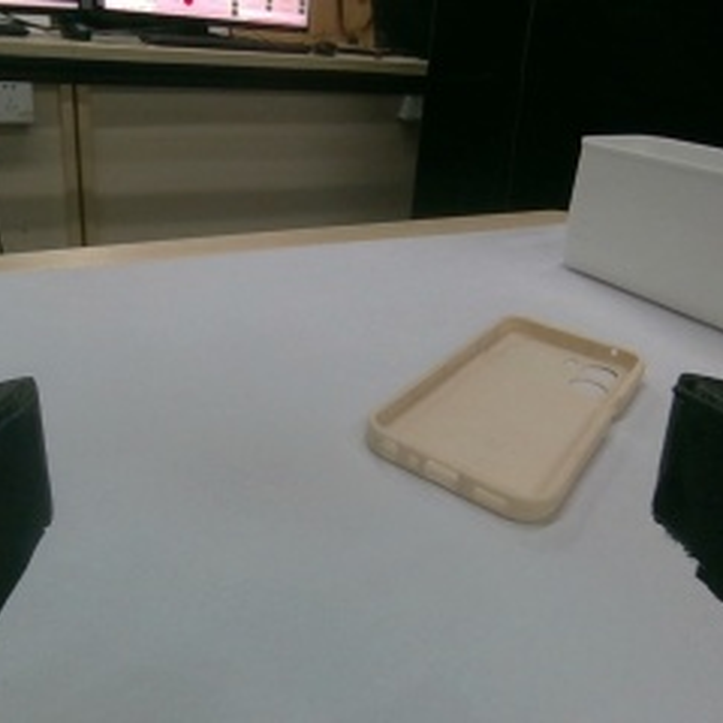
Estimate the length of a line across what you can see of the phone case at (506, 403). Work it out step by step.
Physical span ≈ 8.1 cm
Edge pixels: (435, 368), (594, 448)
Span in pixels = √((594 - 435)² + (448 - 368)²) = 178 px
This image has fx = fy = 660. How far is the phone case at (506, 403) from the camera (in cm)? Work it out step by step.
Distance from the camera = focal length × physical span / span in pixels = 660 × 8.1 / 178 = 30.0 cm
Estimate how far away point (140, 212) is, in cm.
157.1
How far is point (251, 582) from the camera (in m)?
0.204
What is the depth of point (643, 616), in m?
0.204
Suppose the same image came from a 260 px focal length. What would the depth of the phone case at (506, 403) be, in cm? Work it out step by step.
Distance from the camera = focal length × physical span / span in pixels = 260 × 8.1 / 178 = 11.8 cm
